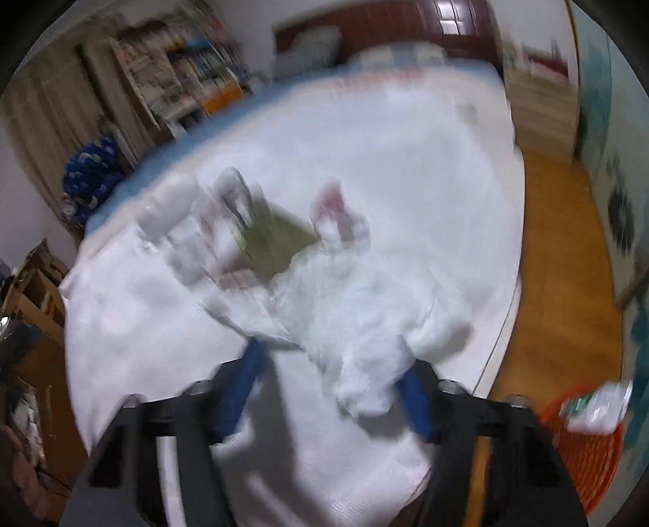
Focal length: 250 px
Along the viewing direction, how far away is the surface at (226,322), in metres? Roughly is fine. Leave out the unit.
0.13
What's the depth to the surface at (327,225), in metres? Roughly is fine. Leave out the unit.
0.16
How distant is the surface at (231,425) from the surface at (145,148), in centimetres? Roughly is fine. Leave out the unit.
253
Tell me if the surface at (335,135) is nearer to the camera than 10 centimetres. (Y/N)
N
